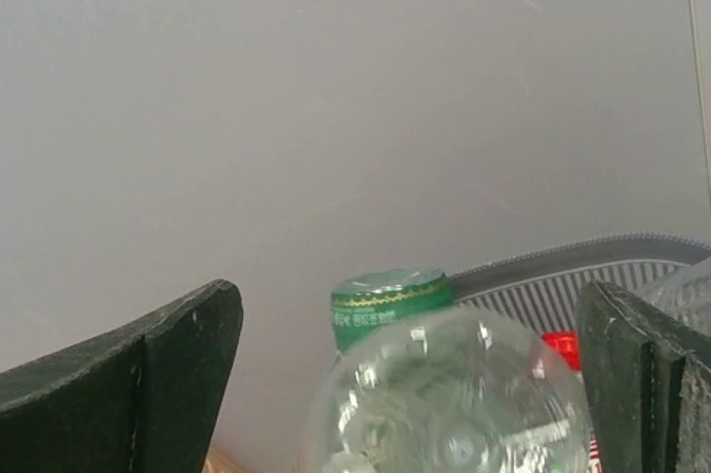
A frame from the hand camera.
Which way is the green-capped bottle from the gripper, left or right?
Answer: Left
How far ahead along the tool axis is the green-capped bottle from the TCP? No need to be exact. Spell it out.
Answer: Three inches
